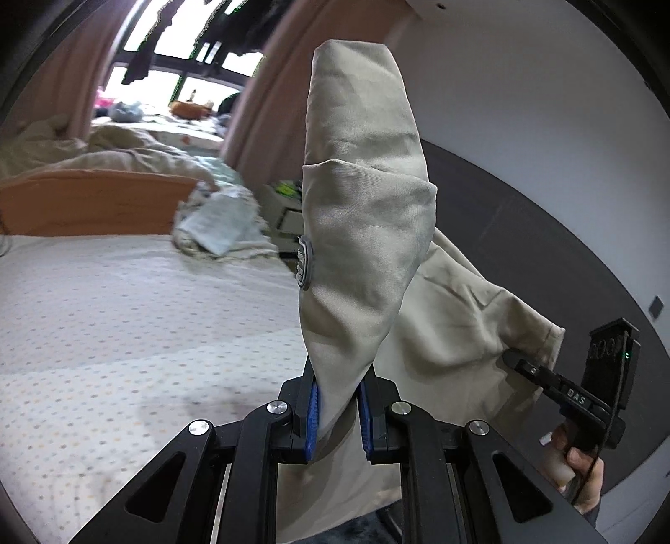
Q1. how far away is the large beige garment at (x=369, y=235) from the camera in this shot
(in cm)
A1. 8.4 centimetres.

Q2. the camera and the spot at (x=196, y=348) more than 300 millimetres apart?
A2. Yes.

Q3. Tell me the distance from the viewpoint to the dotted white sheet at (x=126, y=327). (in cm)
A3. 38.0 centimetres.

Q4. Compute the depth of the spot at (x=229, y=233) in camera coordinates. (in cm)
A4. 77.9 centimetres.

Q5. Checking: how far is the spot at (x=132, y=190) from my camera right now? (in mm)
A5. 589 millimetres.

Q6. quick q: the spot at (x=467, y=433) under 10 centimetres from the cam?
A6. Yes.

